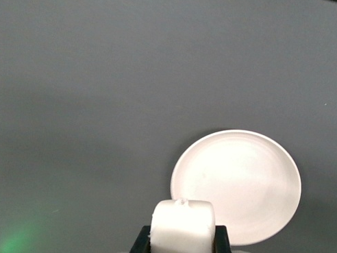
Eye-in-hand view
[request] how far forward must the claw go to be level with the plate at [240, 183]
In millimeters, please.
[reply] 257
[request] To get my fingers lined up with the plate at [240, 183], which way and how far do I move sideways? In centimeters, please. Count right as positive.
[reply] 7.2
